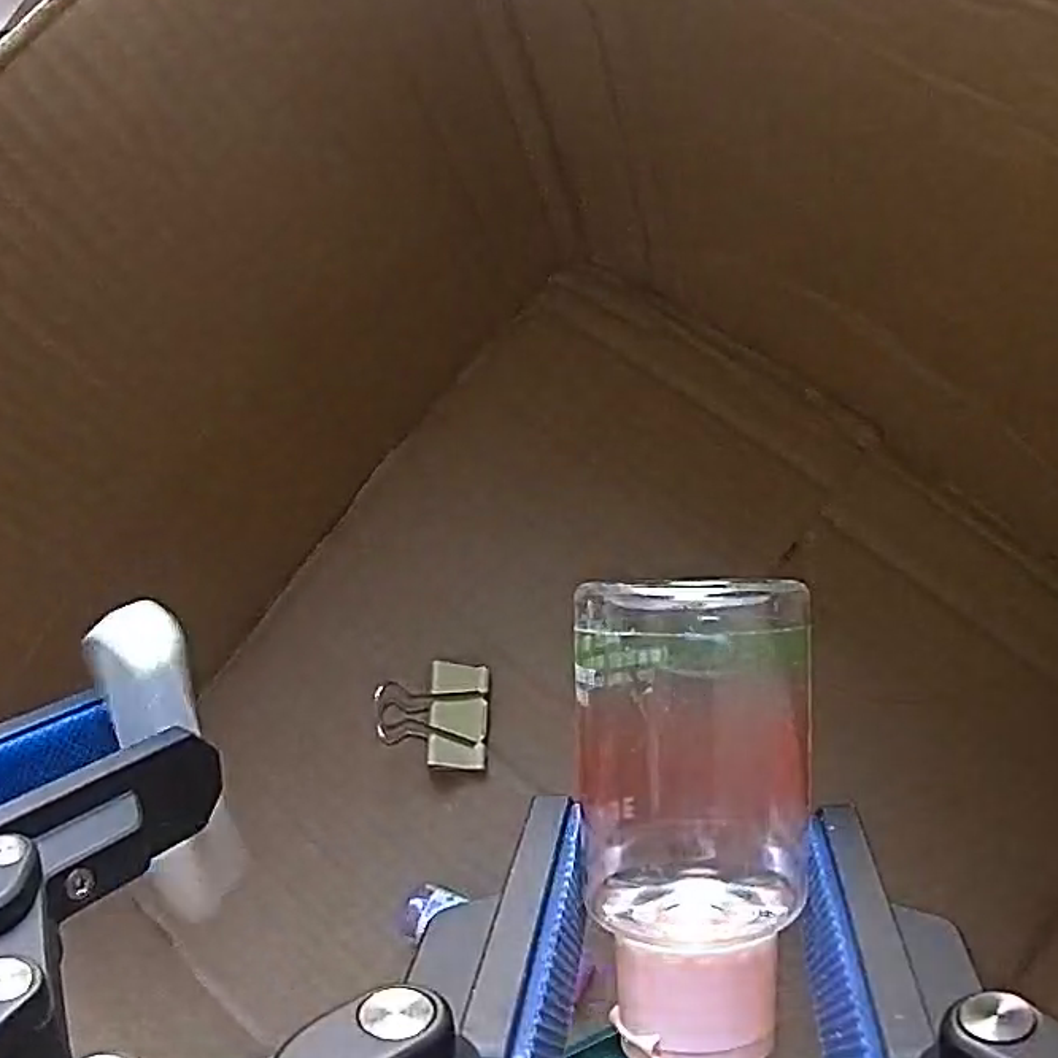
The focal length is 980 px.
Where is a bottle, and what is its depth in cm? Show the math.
Position in the image: (691, 675)
Edges: (584, 831), (805, 827)
Span in the image = √((805 - 584)² + (831 - 827)²) = 221 px
True span ≈ 2.6 cm
Depth = focal length × true span / span in the image = 980 × 2.6 / 221 = 11.5 cm
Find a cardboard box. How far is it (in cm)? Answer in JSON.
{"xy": [567, 167], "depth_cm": 26.8}
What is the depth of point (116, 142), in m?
0.168
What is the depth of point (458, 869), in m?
0.272
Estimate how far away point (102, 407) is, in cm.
20.8
